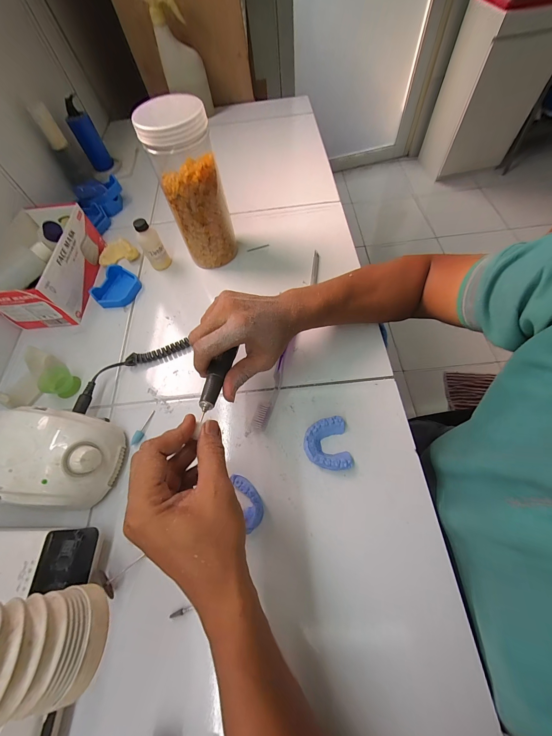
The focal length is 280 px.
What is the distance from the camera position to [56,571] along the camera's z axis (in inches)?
10.15

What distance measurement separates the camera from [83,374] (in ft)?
1.42

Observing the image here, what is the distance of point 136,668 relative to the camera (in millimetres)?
267

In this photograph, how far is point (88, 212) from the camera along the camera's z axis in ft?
1.91

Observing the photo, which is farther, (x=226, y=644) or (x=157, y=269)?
(x=157, y=269)

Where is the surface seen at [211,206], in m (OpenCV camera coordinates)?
(-0.096, -0.241, 0.414)

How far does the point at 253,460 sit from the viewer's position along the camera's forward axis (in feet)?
1.14

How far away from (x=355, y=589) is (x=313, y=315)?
0.30 meters

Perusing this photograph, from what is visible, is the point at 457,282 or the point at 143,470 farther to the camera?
the point at 457,282

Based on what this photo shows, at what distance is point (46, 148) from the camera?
573mm

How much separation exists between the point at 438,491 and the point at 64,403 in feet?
1.71

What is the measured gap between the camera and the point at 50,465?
0.960 feet

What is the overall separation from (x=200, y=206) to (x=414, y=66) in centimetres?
244.5

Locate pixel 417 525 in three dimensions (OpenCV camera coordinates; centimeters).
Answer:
(15.6, 17.4, 30.6)

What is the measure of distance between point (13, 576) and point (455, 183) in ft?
8.88

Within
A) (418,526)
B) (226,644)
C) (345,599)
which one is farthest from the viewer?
(418,526)

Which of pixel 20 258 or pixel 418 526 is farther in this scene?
pixel 20 258

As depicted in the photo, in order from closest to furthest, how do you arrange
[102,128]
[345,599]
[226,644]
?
1. [226,644]
2. [345,599]
3. [102,128]

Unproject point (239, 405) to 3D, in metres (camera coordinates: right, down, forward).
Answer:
(-0.050, 0.052, 0.381)

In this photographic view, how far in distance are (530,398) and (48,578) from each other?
472 millimetres

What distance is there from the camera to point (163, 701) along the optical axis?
0.851 feet

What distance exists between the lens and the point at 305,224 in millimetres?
624

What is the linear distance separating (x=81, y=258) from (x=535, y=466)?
2.174 feet
